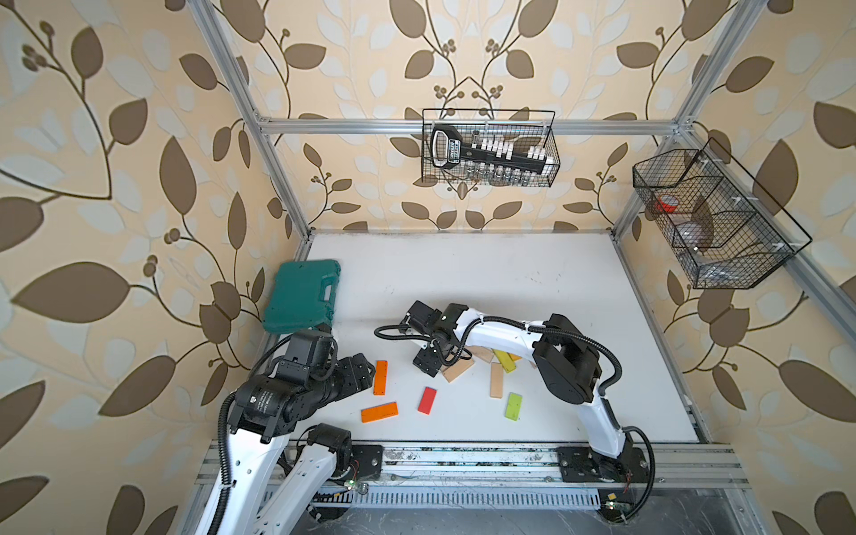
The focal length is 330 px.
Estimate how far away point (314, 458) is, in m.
0.613
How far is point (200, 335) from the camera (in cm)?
75.0
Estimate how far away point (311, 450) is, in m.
0.632
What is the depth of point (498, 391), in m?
0.858
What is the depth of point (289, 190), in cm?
111.1
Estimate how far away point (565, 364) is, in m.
0.520
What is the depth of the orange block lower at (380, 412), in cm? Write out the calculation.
Edges: (361, 417), (398, 408)
True size ~ 9.2 cm
Apparent size = sqrt((398 - 361)**2 + (417 - 408)**2) = 38 px
Depth = focal length * true size / apparent size = 330 * 9.2 / 38 = 79.9 cm
